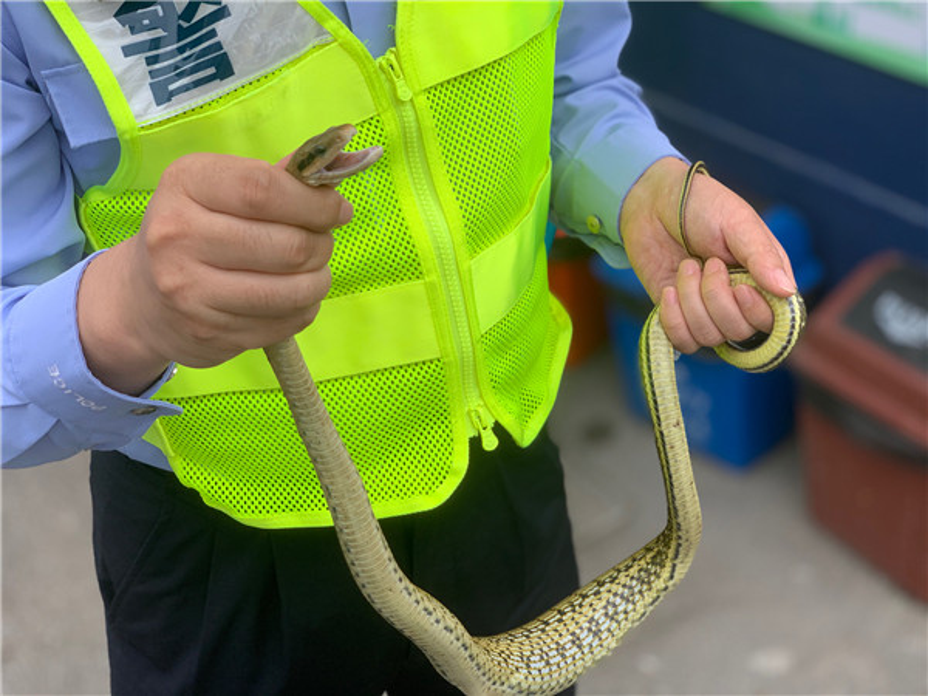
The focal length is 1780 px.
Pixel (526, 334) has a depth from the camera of 123.7 centimetres.
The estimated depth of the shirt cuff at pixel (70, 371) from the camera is 99.1 centimetres.
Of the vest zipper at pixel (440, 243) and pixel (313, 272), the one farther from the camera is the vest zipper at pixel (440, 243).
